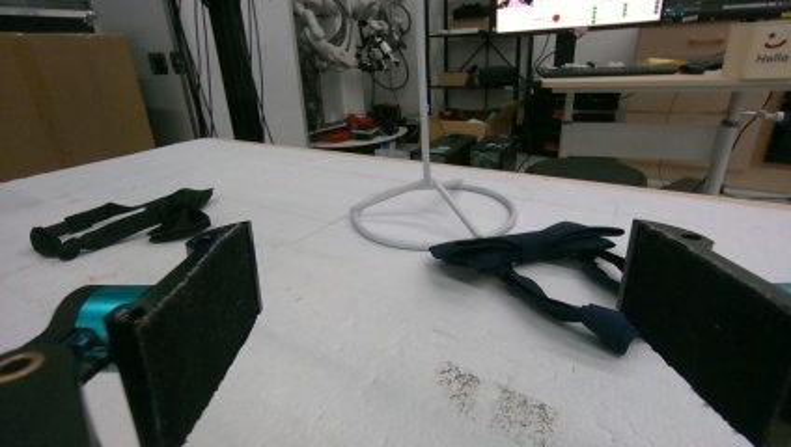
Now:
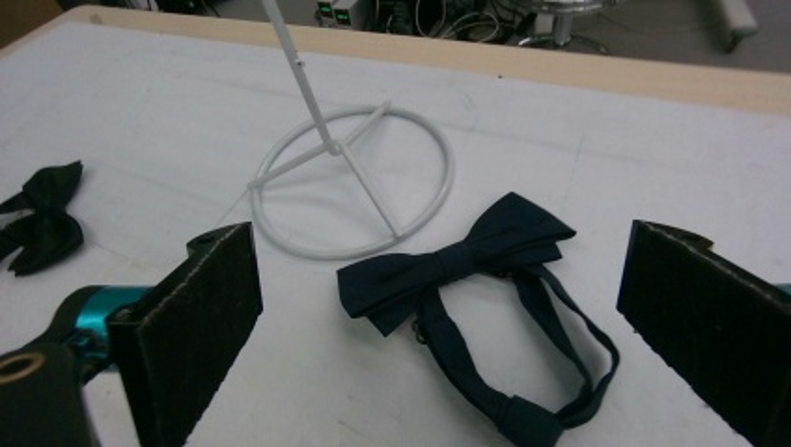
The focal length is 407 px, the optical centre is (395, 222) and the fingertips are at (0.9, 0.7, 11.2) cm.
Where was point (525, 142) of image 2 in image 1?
[571, 206]
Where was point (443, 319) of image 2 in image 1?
[522, 277]
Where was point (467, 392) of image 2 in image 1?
[549, 308]
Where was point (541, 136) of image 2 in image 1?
[584, 204]
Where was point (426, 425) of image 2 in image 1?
[513, 337]
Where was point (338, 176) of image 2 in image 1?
[422, 213]
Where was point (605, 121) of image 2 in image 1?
[632, 201]
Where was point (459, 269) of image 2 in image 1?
[534, 246]
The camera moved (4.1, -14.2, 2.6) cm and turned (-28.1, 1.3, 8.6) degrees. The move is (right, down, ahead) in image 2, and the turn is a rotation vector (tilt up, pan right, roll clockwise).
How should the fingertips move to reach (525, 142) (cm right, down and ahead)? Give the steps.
In image 1: (571, 206)
Lens distortion: small
Corrected for the turn = (571, 206) rotated by (28.1, -1.3, -8.6) degrees = (568, -47)
Disparity in y = -47 − 142 = -189 px
Pixels from centre = -47 − 222 = -269 px
Depth = (focal length × move down − pixels from centre × move ahead) / disparity = (407 × (-14.2) − (-269) × 2.6) / (-189) = (-5779.4 − (-699.4)) / (-189) = -5080 / (-189) = 26.9 cm
Right of the camera = (x − centre x) × depth / focal length = (525 − 395) × 26.9 / 407 = 8.6 cm
Down from the camera = (y − centre y) × depth / focal length = (142 − 222) × 26.9 / 407 = -5.3 cm
From the fingertips = (right, down, depth) − fingertips = (8.6, -5.3, 26.9) − (0.9, 0.7, 11.2) = (7.7, -6.0, 15.7) cm
Between the fingers? no
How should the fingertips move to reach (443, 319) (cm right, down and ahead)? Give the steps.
In image 1: (522, 277)
Lens distortion: small
Corrected for the turn = (522, 277) rotated by (28.1, -1.3, -8.6) degrees = (512, 51)
Disparity in y = 51 − 319 = -268 px
Pixels from centre = 51 − 222 = -171 px
Depth = (focal length × move down − pixels from centre × move ahead) / disparity = (407 × (-14.2) − (-171) × 2.6) / (-268) = (-5779.4 − (-444.6)) / (-268) = -5334.8 / (-268) = 19.9 cm
Right of the camera = (x − centre x) × depth / focal length = (443 − 395) × 19.9 / 407 = 2.3 cm
Down from the camera = (y − centre y) × depth / focal length = (319 − 222) × 19.9 / 407 = 4.7 cm
From the fingertips = (right, down, depth) − fingertips = (2.3, 4.7, 19.9) − (0.9, 0.7, 11.2) = (1.4, 4.0, 8.7) cm
Between the fingers? no
